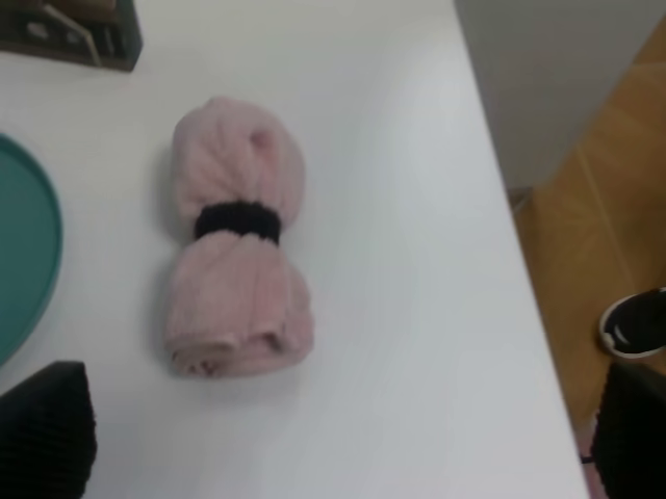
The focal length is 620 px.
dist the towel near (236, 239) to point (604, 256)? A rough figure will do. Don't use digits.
one thousand ninety-seven millimetres

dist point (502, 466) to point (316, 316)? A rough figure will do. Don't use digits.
one hundred fifty-five millimetres

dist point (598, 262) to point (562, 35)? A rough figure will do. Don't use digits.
five hundred fifty-nine millimetres

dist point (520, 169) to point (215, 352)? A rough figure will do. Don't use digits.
nine hundred sixty-six millimetres

